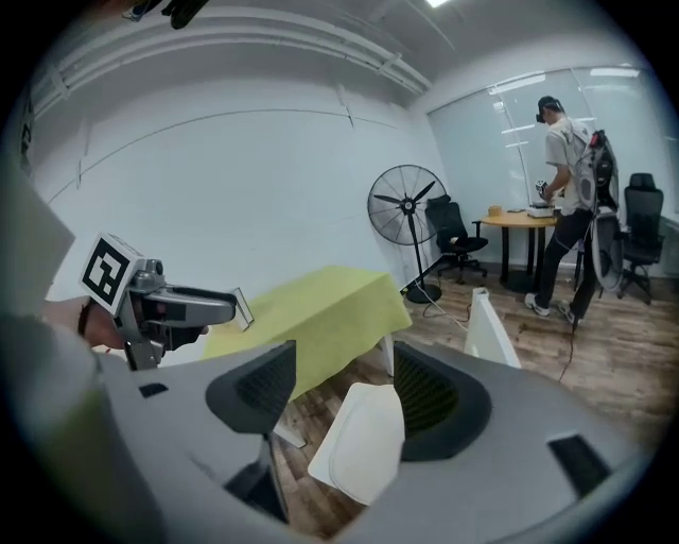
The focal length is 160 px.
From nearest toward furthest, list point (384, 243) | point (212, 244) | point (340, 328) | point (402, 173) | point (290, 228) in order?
point (340, 328) → point (212, 244) → point (290, 228) → point (402, 173) → point (384, 243)

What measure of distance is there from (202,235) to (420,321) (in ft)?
6.337

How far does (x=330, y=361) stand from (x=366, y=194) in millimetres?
1507

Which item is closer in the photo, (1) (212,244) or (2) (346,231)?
(1) (212,244)

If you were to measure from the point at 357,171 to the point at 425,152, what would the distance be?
1.588 metres

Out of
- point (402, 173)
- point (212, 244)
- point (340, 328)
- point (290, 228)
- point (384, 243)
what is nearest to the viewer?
point (340, 328)

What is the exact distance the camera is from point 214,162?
2.736ft

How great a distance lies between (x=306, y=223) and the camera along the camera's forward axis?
48.73 inches

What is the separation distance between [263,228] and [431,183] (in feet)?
5.077

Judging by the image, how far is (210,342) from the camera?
596 millimetres

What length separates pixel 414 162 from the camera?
2.017 meters

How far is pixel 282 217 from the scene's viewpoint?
3.732 ft

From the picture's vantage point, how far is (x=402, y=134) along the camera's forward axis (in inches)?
73.91

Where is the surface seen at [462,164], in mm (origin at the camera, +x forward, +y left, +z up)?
(1776, -1751, 1497)

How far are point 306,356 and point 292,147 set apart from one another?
4.853 feet

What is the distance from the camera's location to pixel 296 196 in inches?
46.47

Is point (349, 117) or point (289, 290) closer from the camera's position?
point (289, 290)

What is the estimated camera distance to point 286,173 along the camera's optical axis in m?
1.124

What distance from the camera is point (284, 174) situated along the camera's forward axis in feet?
3.666

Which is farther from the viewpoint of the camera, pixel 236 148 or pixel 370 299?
pixel 236 148

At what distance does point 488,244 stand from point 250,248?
295.5cm

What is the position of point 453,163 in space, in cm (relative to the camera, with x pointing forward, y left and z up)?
(186.7, -167.1, 155.3)

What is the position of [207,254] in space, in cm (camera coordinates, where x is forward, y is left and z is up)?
(87.4, 88.4, 8.1)
